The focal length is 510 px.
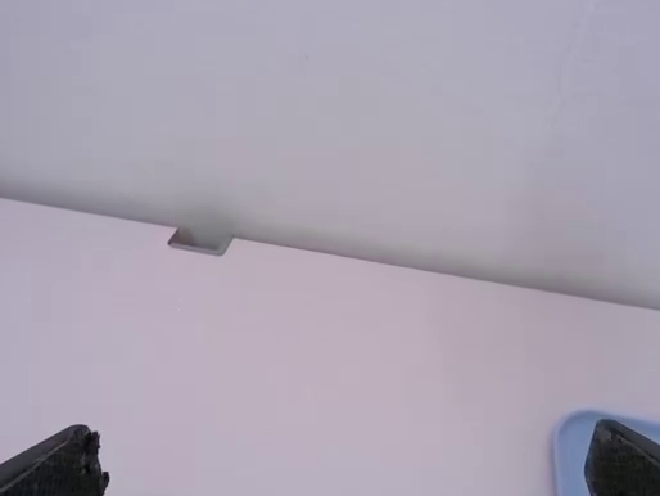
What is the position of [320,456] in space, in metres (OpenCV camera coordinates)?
(-0.007, 0.154, 0.366)

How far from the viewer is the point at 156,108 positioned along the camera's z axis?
0.496 metres

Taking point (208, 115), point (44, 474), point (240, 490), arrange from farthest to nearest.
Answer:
1. point (208, 115)
2. point (240, 490)
3. point (44, 474)

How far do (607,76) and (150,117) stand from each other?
407 millimetres

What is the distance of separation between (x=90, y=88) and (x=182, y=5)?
14.2cm

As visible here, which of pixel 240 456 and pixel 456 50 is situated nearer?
pixel 240 456

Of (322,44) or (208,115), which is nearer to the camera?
(322,44)

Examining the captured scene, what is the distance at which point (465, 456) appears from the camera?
36.6cm

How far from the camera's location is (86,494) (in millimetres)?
90

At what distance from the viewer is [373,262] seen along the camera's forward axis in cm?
52.3

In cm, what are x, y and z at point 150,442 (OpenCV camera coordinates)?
(-13.4, 14.6, 37.3)

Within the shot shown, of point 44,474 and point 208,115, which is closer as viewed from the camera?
point 44,474

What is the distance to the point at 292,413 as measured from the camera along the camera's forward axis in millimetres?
393

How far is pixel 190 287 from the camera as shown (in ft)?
1.623

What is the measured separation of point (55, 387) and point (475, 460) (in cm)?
33.7

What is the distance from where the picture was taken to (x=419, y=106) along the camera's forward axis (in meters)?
0.429

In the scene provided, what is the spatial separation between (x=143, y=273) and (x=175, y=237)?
0.064m

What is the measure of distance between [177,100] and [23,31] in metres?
0.153

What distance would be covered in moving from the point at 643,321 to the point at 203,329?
0.412 meters

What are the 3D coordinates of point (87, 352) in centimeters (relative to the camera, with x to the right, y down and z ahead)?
(-20.9, 9.0, 43.4)

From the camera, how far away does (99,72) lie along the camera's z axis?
48.5cm

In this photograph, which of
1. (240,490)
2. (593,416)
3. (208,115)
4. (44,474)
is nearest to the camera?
(44,474)

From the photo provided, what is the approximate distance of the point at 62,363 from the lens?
0.426 m
